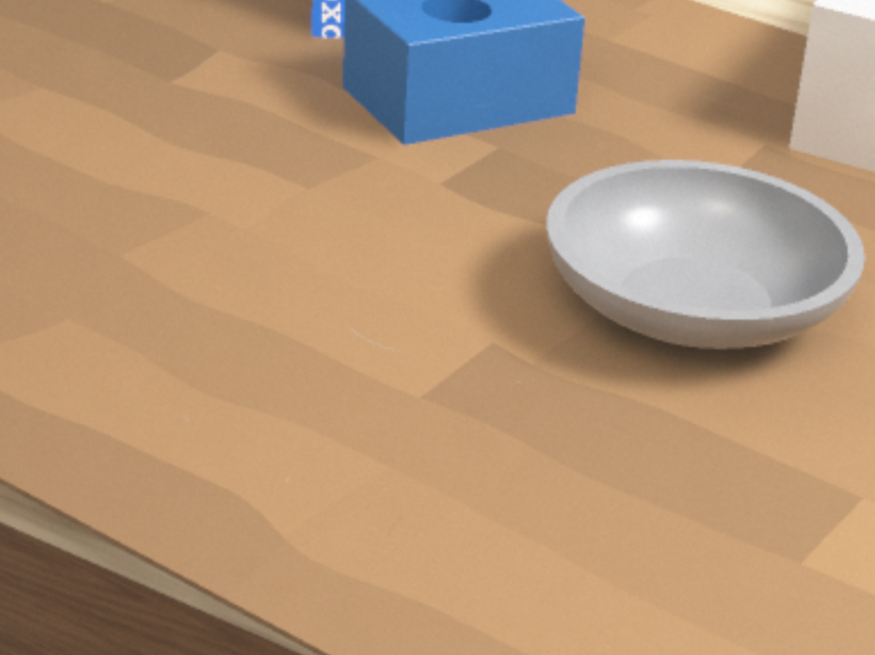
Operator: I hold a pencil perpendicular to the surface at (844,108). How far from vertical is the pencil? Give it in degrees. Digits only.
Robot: 90
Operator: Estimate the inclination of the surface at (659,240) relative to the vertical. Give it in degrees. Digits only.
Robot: 59
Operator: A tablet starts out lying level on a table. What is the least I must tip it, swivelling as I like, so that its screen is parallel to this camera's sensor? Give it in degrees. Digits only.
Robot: 57
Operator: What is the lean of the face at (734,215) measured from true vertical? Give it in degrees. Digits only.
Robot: 43
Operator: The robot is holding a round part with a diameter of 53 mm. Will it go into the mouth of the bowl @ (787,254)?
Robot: yes
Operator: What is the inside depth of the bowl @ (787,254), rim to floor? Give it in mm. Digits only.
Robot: 20
